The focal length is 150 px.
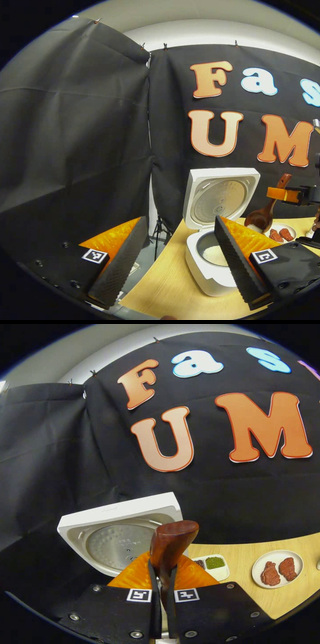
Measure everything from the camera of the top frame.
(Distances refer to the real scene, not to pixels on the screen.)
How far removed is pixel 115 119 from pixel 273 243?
74.5cm

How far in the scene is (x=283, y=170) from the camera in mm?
592

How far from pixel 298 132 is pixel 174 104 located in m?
0.827

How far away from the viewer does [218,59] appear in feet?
2.232

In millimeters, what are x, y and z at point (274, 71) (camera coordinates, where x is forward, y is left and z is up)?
(512, -707, 669)

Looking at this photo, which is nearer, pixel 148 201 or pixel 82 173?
pixel 82 173

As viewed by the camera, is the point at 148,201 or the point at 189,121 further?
the point at 148,201

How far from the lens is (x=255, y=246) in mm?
68

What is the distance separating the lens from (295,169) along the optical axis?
1.787ft

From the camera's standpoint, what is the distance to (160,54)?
2.779ft

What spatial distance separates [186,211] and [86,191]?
417 mm

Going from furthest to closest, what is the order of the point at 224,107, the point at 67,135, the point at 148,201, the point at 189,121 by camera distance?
the point at 148,201 → the point at 189,121 → the point at 224,107 → the point at 67,135

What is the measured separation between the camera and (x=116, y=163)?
0.684m

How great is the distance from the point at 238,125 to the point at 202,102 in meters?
0.270

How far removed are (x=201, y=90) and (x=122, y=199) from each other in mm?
871

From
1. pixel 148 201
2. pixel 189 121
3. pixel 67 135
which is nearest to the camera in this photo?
pixel 67 135

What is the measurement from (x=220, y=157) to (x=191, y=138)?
228 millimetres

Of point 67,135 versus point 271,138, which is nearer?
point 67,135

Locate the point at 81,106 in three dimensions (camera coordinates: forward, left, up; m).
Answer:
(0.493, 0.335, 0.247)

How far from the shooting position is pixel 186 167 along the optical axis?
36.07 inches

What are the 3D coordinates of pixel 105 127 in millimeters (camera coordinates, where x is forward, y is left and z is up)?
(616, 258, 170)

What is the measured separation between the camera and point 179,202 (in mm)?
996

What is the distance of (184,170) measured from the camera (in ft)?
3.053
